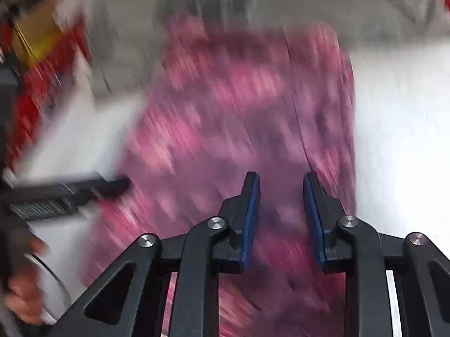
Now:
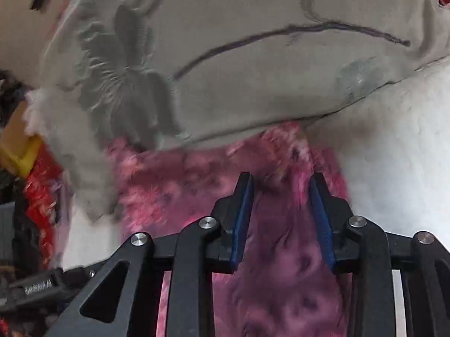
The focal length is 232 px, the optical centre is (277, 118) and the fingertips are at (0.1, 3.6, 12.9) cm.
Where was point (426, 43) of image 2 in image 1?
[425, 26]
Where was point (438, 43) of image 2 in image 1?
[434, 29]
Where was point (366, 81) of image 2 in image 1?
[381, 32]
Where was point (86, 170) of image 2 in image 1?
[125, 45]
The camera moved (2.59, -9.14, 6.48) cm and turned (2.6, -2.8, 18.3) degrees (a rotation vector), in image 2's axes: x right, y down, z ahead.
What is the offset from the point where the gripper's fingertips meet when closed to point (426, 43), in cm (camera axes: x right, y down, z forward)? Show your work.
In image 1: (425, 26)
Lens distortion: too large to triangulate
Estimated depth ≈ 14.7 cm
Right of the camera ≈ 11.7 cm
Down from the camera ≈ -5.9 cm
From the fingertips = (right, down, depth) − fingertips = (11.7, -5.9, 14.7) − (0.1, 3.6, 12.9) = (11.6, -9.5, 1.8) cm
Would closing now pinch that exact spot? no
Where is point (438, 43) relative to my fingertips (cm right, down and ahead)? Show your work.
In image 1: (434, 29)
Lens distortion: too large to triangulate
Estimated depth ≈ 14.7 cm
Right of the camera ≈ 13.0 cm
Down from the camera ≈ -6.0 cm
From the fingertips = (right, down, depth) − fingertips = (13.0, -6.0, 14.7) − (0.1, 3.6, 12.9) = (12.9, -9.6, 1.8) cm
Would closing now pinch that exact spot? no
